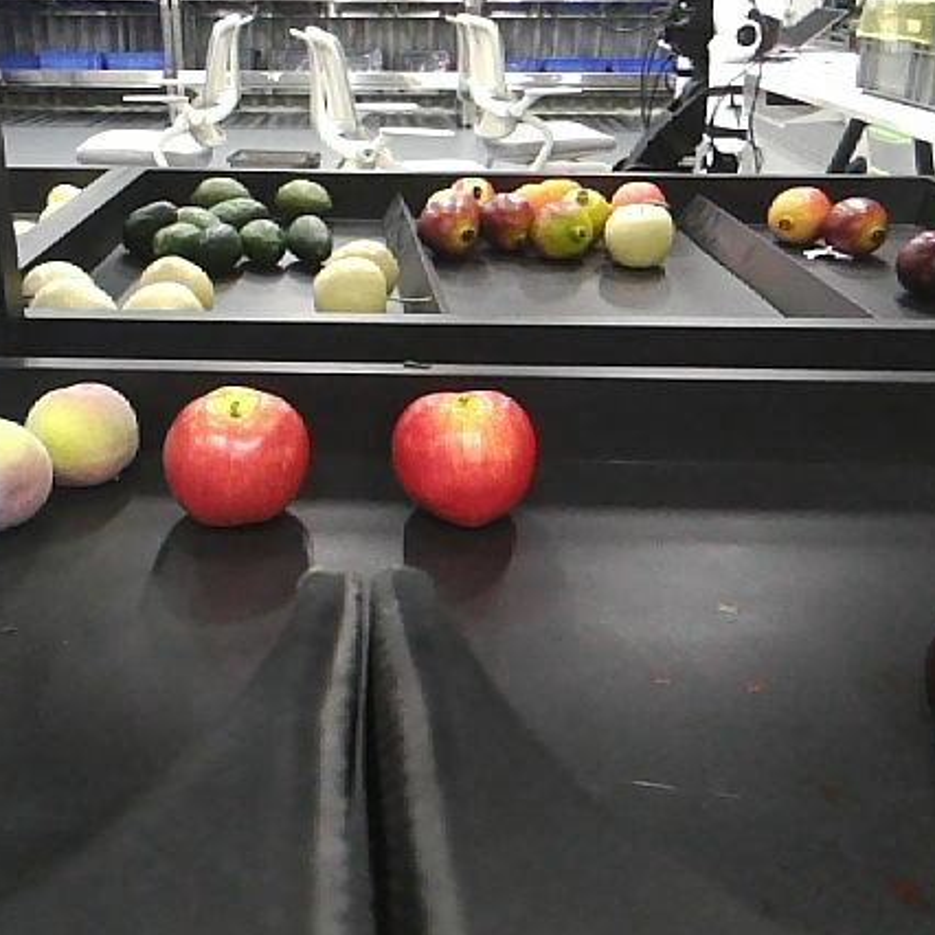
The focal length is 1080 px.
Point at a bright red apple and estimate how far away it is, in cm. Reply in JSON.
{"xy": [859, 220], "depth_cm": 134.9}
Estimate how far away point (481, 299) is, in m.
1.208
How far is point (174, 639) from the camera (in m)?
0.611
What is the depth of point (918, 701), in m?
0.560
